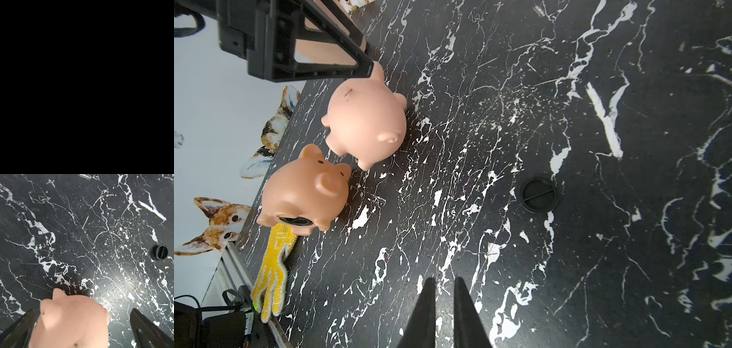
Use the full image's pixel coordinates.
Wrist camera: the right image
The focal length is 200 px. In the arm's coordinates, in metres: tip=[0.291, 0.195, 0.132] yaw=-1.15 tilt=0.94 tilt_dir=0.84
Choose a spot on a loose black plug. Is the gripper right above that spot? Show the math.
Loose black plug: at (540, 194)
Where the gripper would land: (505, 272)
Error right in the picture ≈ 0.041 m
Error up in the picture ≈ 0.068 m
Picture right, in the arm's axes = (cos(yaw), sin(yaw)) = (cos(-1.15), sin(-1.15)) = (0.408, -0.913)
Picture up, in the arm's axes = (-sin(yaw), cos(yaw)) = (0.913, 0.408)
Move = error right × picture right + error up × picture up = 0.041 × (0.408, -0.913) + 0.068 × (0.913, 0.408) = (0.079, -0.010) m
Goal = tip + move = (0.291, 0.195) + (0.079, -0.010) = (0.370, 0.185) m
Distance to move = √(0.079² + (-0.010)²) = 0.080 m
Lined up (within 0.02 m)? 0.080 ≥ 0.02, so no
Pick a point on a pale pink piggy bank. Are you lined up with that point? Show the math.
Pale pink piggy bank: at (367, 120)
Where the gripper would land: (505, 272)
Error right in the picture ≈ -0.137 m
Error up in the picture ≈ 0.163 m
Picture right, in the arm's axes = (cos(yaw), sin(yaw)) = (cos(-1.15), sin(-1.15)) = (0.408, -0.913)
Picture up, in the arm's axes = (-sin(yaw), cos(yaw)) = (0.913, 0.408)
Move = error right × picture right + error up × picture up = -0.137 × (0.408, -0.913) + 0.163 × (0.913, 0.408) = (0.093, 0.192) m
Goal = tip + move = (0.291, 0.195) + (0.093, 0.192) = (0.384, 0.387) m
Distance to move = √(0.093² + 0.192²) = 0.213 m
Lined up (within 0.02 m)? 0.213 ≥ 0.02, so no
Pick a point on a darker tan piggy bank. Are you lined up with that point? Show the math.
Darker tan piggy bank: at (306, 193)
Where the gripper would land: (505, 272)
Error right in the picture ≈ -0.246 m
Error up in the picture ≈ 0.088 m
Picture right, in the arm's axes = (cos(yaw), sin(yaw)) = (cos(-1.15), sin(-1.15)) = (0.408, -0.913)
Picture up, in the arm's axes = (-sin(yaw), cos(yaw)) = (0.913, 0.408)
Move = error right × picture right + error up × picture up = -0.246 × (0.408, -0.913) + 0.088 × (0.913, 0.408) = (-0.020, 0.261) m
Goal = tip + move = (0.291, 0.195) + (-0.020, 0.261) = (0.271, 0.456) m
Distance to move = √((-0.020)² + 0.261²) = 0.262 m
Lined up (within 0.02 m)? 0.262 ≥ 0.02, so no
